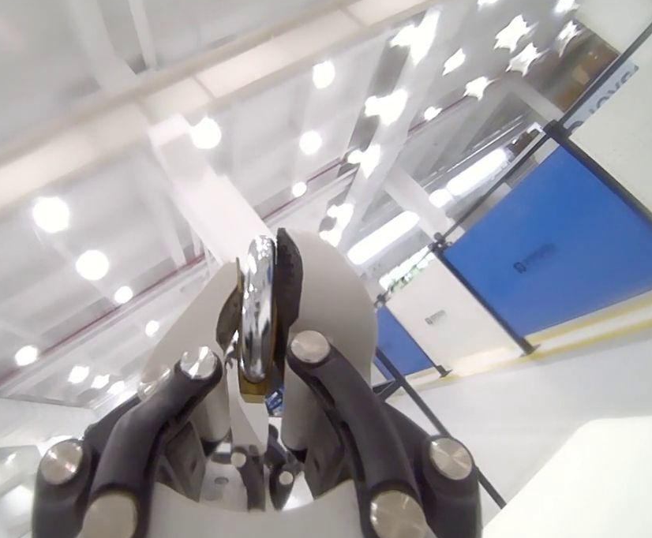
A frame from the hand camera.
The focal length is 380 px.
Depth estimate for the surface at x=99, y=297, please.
Somewhere near 4.72 meters.
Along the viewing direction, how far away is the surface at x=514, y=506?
Its depth is about 0.58 meters.
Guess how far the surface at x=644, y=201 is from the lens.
Roughly 2.09 meters.
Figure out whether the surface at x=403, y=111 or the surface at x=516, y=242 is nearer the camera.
Should be the surface at x=516, y=242.
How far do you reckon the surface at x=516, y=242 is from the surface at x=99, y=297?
Best guess: 4.79 meters.
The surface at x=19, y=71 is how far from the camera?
Its depth is about 2.53 meters.
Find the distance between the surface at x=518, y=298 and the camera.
Around 3.08 meters.
